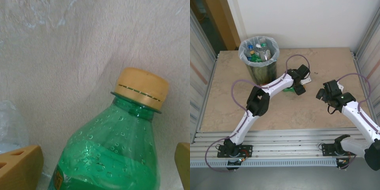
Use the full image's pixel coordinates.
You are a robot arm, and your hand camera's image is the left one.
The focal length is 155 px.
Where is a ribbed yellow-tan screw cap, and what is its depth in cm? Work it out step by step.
Position in the image: (141, 88)
Endpoints: (118, 77), (165, 97)
Span in pixels = sqrt((165 - 118)**2 + (97 - 77)**2) = 51 px
Physical span ~ 2.8 cm
Depth = focal length * physical span / span in pixels = 155 * 2.8 / 51 = 8.5 cm
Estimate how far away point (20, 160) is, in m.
0.072
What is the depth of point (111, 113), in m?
0.088
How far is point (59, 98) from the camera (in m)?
0.130
